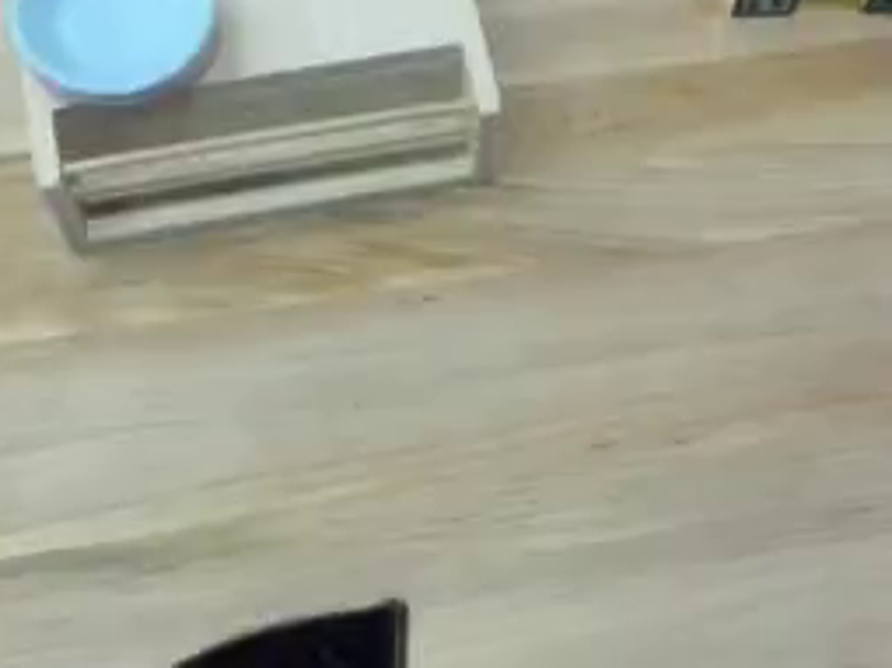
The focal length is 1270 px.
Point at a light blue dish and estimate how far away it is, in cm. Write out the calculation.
Location: (110, 12)
Edge pixels: (8, 13), (218, 13)
Span in pixels = 218 - 8 = 210 px
Actual span ≈ 8.2 cm
Depth = focal length × actual span / span in pixels = 1270 × 8.2 / 210 = 49.6 cm
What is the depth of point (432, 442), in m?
0.519
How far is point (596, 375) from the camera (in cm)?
52.9
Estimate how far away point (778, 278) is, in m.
0.543
